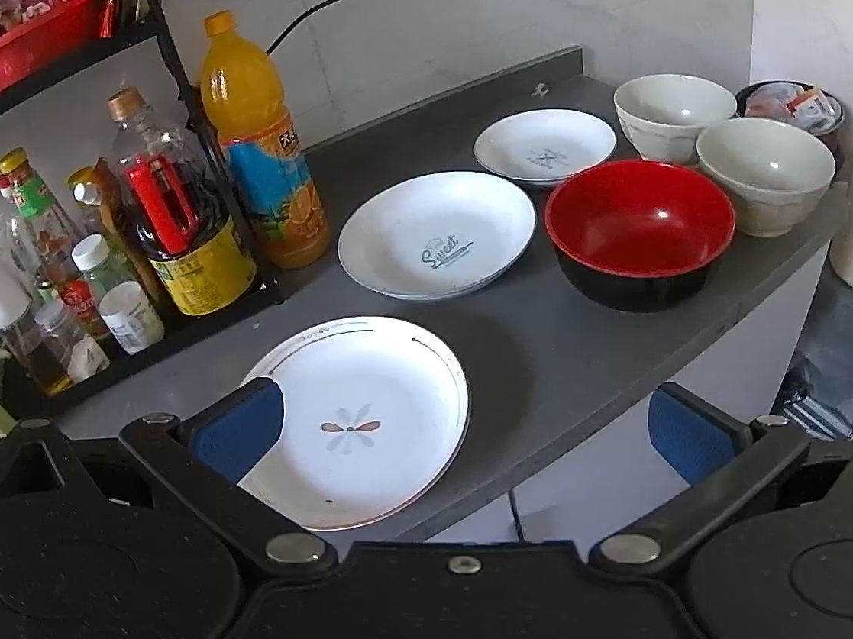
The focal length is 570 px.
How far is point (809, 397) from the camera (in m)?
0.891
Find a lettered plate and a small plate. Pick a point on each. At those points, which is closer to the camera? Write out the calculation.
Lettered plate: pixel (437, 233), depth ≈ 62.7 cm
Small plate: pixel (544, 146), depth ≈ 73.9 cm
Depths: 62.7 < 73.9
Closer: lettered plate
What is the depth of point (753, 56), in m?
1.192
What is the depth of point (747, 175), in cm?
59.2
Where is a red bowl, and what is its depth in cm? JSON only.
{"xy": [638, 221], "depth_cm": 54.4}
